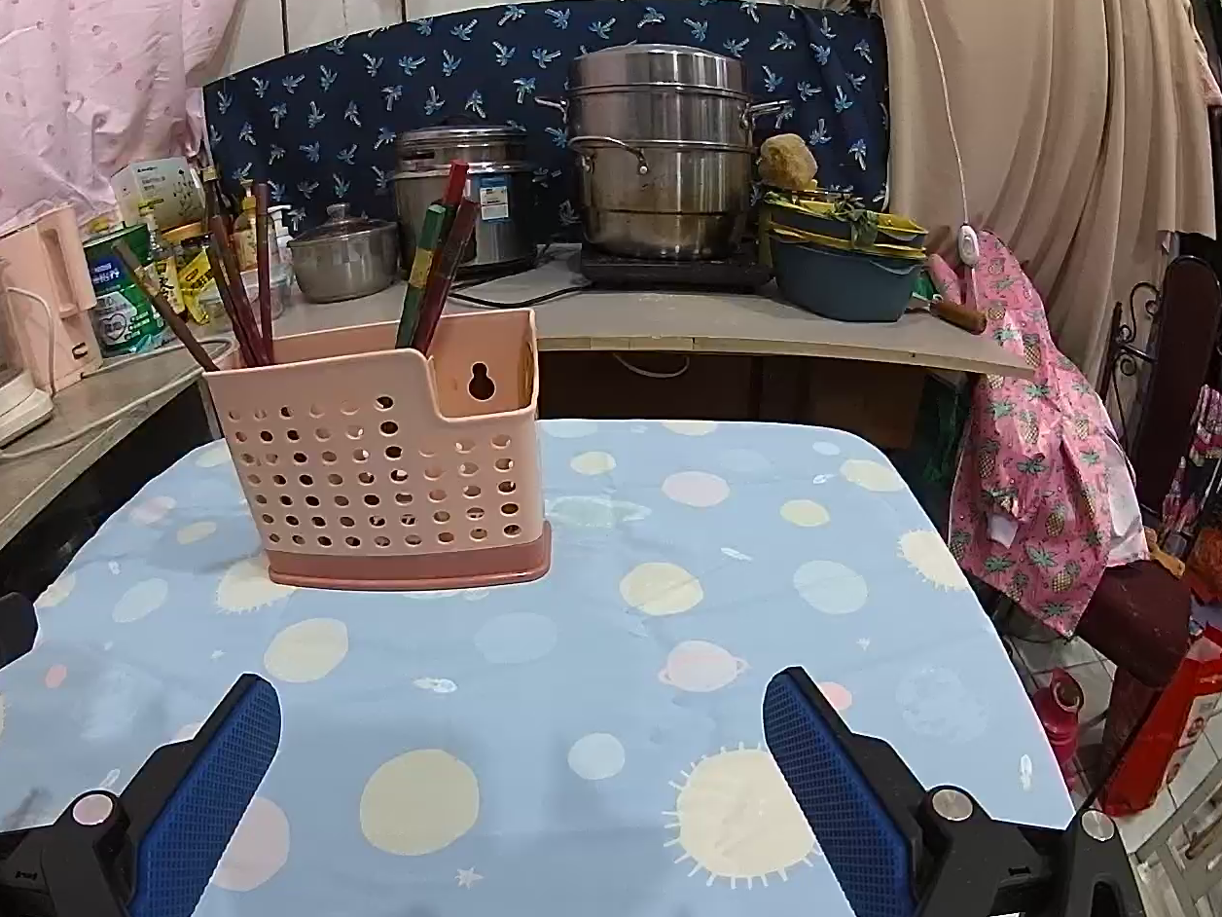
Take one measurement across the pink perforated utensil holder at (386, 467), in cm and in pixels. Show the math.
Real span ≈ 16.0 cm
Edges: (368, 325), (388, 588)
Apparent span = sqrt((388 - 368)^2 + (588 - 325)^2) = 264 px
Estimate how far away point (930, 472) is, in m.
0.806
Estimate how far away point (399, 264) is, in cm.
96.3
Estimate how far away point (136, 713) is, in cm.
27.8
